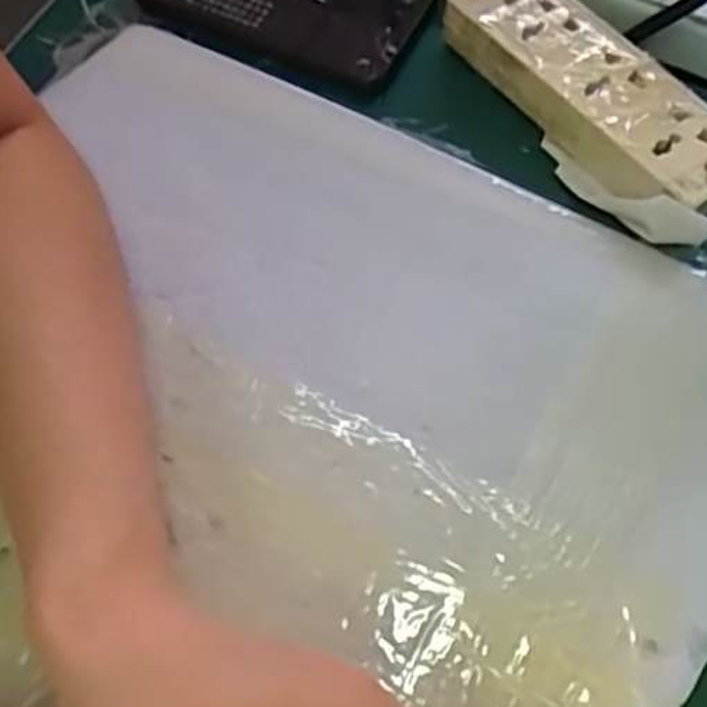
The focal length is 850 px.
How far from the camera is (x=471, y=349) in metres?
0.38

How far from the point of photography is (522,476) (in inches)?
13.77

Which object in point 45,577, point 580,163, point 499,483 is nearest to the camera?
point 45,577

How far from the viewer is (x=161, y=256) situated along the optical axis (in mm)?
413

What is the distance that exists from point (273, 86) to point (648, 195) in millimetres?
199

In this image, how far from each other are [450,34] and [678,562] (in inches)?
11.33

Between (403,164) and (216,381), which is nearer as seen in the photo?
(216,381)

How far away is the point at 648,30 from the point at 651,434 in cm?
20.8

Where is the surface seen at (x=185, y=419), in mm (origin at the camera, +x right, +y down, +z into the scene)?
(-74, 29, 377)

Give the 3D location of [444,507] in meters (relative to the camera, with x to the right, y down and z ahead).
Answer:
(0.038, 0.064, 0.350)

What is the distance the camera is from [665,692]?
0.31 metres

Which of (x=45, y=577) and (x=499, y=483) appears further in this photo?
(x=499, y=483)

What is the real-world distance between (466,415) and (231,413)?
0.338 ft

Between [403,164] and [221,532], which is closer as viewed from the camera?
[221,532]

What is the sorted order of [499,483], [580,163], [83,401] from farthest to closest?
[580,163] > [499,483] > [83,401]

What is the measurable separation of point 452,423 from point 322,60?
21.7 centimetres

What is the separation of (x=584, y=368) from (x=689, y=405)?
0.05 metres

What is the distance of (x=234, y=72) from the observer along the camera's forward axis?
0.45m

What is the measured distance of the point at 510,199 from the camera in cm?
41.2

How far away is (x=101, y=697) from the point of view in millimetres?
246

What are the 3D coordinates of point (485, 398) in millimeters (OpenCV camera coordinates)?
(57, 19, 365)

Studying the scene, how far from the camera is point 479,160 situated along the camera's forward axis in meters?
0.43

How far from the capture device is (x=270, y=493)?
1.188ft
